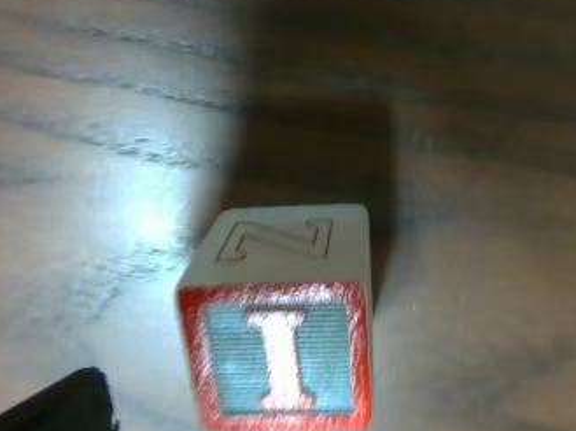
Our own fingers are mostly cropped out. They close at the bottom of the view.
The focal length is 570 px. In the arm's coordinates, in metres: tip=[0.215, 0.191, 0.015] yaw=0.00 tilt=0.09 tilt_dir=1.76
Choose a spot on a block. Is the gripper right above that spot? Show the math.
Block: at (275, 284)
Spot straight below the gripper: (352, 411)
Offset right in the image: about -0.011 m
Offset up in the image: about 0.025 m
Image right, in the arm's axes = (cos(yaw), sin(yaw)) = (cos(0.00), sin(0.00)) = (1.000, 0.000)
Image up, in the arm's axes = (-sin(yaw), cos(yaw)) = (0.000, 1.000)
Move = offset right * image right + offset up * image up = -0.011 * (1.000, 0.000) + 0.025 * (0.000, 1.000) = (-0.011, 0.025) m
Goal = tip + move = (0.215, 0.191) + (-0.011, 0.025) = (0.204, 0.216) m
Length of the move = sqrt((-0.011)^2 + 0.025^2) = 0.027 m
Lined up (within 0.02 m)? 0.027 >= 0.02, so no
